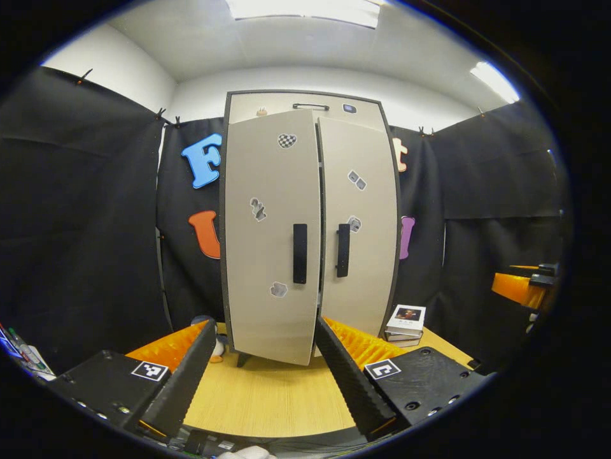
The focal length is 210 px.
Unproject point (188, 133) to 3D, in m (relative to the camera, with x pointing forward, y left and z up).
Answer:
(1.105, 0.782, 0.782)

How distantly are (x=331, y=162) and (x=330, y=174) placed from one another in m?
0.035

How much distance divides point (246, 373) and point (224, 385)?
0.349 ft

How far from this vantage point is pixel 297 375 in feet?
1.870

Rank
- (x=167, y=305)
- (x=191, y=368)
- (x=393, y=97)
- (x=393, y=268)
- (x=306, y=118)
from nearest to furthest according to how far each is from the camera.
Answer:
(x=191, y=368) → (x=306, y=118) → (x=393, y=268) → (x=167, y=305) → (x=393, y=97)

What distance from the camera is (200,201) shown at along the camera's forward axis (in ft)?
3.652

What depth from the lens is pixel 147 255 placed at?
0.914 meters

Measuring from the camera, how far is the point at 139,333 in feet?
2.323

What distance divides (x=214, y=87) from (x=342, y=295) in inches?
80.37

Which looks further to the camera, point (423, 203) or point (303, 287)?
point (423, 203)

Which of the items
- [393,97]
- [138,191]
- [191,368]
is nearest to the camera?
[191,368]

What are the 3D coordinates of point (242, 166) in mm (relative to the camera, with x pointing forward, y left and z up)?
(466, 150, 181)

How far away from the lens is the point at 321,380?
1.775 ft

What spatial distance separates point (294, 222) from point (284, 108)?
0.429 meters

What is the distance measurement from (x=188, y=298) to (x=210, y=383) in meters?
0.787

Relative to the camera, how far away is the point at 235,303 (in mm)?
486

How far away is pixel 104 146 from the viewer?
0.535 meters

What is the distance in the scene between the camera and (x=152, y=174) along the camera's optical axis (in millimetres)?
958

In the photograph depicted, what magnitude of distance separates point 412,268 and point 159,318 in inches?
64.50

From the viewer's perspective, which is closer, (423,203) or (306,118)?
(306,118)

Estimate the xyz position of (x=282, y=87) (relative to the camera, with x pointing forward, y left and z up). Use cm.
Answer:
(140.3, 11.8, 144.9)

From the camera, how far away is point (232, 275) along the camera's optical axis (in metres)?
0.483
